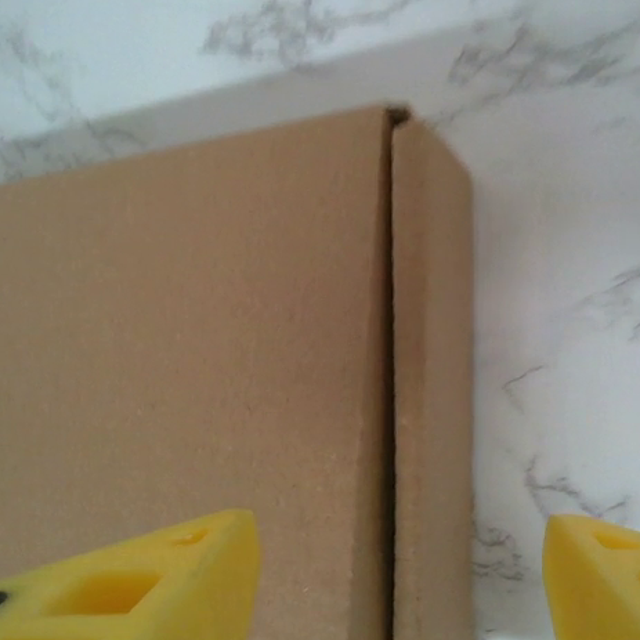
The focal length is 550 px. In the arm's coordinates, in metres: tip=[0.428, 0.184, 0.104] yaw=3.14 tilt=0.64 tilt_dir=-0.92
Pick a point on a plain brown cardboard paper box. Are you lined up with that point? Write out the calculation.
Plain brown cardboard paper box: at (184, 344)
Going straight down, the gripper lands at: (517, 459)
Error right in the picture ~ -0.076 m
Error up in the picture ~ 0.035 m
Picture right, in the arm's axes = (cos(yaw), sin(yaw)) = (cos(3.14), sin(3.14)) = (-1.000, 0.002)
Picture up, in the arm's axes = (-sin(yaw), cos(yaw)) = (-0.002, -1.000)
Move = error right * picture right + error up * picture up = -0.076 * (-1.000, 0.002) + 0.035 * (-0.002, -1.000) = (0.076, -0.035) m
Target = tip + move = (0.428, 0.184) + (0.076, -0.035) = (0.504, 0.149) m
Length of the move = sqrt(0.076**2 + (-0.035)**2) = 0.084 m
Lined up (within 0.02 m)? 0.084 >= 0.02, so no
